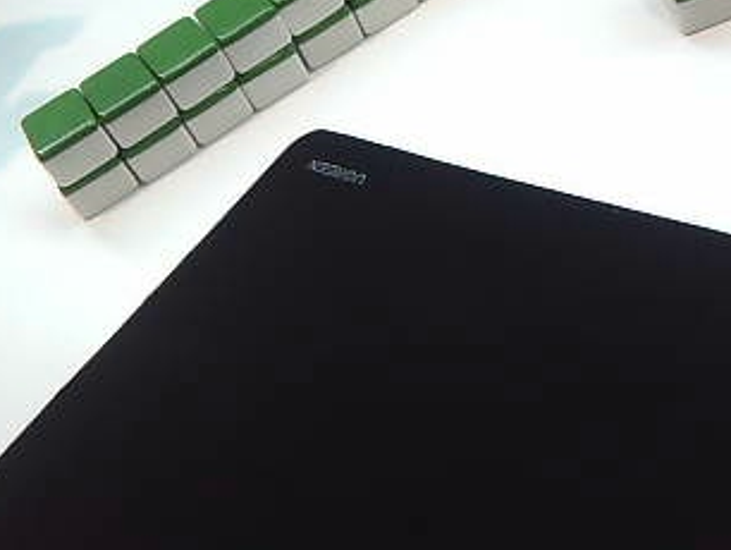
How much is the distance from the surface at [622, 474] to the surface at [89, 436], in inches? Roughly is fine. 9 inches or so.
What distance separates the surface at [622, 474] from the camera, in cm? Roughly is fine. Estimated at 33 centimetres.
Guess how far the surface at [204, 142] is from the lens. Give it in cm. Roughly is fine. It's 55 centimetres away.
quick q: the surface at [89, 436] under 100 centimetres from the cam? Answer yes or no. yes
